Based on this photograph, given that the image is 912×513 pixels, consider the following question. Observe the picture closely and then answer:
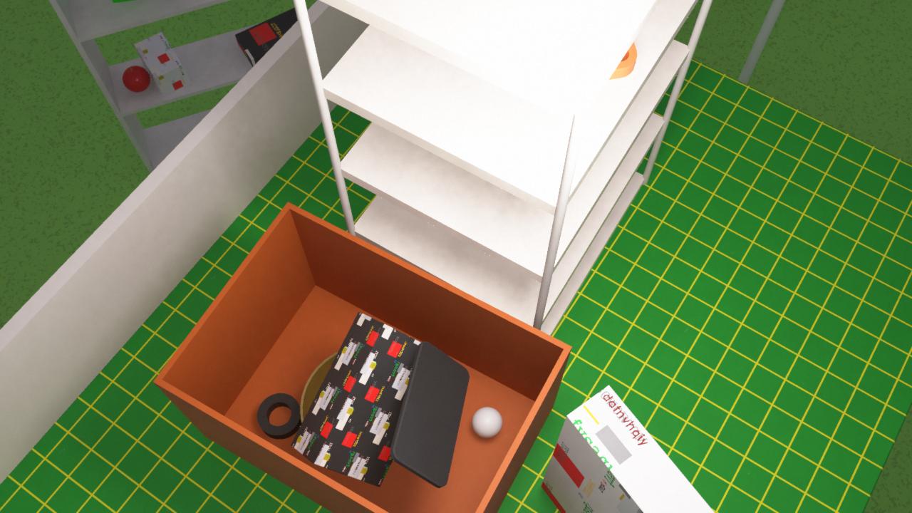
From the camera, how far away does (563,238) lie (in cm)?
94.6

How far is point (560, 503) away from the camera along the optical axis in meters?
1.088

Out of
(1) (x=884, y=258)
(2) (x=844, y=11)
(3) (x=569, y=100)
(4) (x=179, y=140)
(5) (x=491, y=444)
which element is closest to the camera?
(3) (x=569, y=100)

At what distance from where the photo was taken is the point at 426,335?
1.186 meters

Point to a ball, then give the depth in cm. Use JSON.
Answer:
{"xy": [486, 422], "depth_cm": 112.6}

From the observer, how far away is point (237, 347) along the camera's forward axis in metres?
1.110

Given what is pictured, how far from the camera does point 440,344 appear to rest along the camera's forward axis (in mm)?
1187

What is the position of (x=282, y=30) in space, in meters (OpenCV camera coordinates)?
(-0.433, -0.564, 2.212)

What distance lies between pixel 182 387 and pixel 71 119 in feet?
5.691

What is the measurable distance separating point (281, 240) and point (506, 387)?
35.7cm

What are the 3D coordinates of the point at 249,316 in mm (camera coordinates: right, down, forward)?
(-257, 75, 1099)

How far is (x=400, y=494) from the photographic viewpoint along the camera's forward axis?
112.4cm

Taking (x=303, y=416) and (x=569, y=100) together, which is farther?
(x=303, y=416)

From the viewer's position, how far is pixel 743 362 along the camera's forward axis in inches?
47.45

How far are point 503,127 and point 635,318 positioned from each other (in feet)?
1.627

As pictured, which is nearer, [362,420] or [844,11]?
[362,420]

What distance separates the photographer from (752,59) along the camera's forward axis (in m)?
2.419

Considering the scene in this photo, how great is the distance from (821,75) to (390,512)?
2.005 meters
